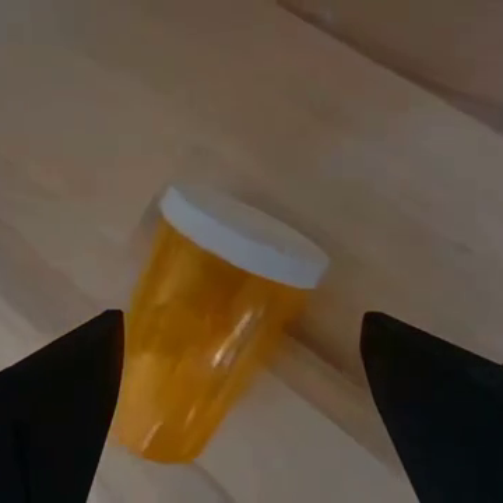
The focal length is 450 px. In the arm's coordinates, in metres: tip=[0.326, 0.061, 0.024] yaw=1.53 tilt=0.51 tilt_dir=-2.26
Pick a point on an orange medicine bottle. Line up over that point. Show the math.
Orange medicine bottle: pixel (207, 343)
Going straight down, the gripper lands at: (276, 319)
Error right in the picture ≈ -0.016 m
Error up in the picture ≈ -0.005 m
Picture right, in the arm's axes = (cos(yaw), sin(yaw)) = (cos(1.53), sin(1.53)) = (0.041, 0.999)
Picture up, in the arm's axes = (-sin(yaw), cos(yaw)) = (-0.999, 0.041)
Move = error right * picture right + error up * picture up = -0.016 * (0.041, 0.999) + (-0.005) * (-0.999, 0.041) = (0.004, -0.016) m
Target = tip + move = (0.326, 0.061) + (0.004, -0.016) = (0.330, 0.045) m
Length of the move = sqrt(0.004^2 + (-0.016)^2) = 0.016 m
Lined up already (within 0.02 m)? 0.016 < 0.02, so yes
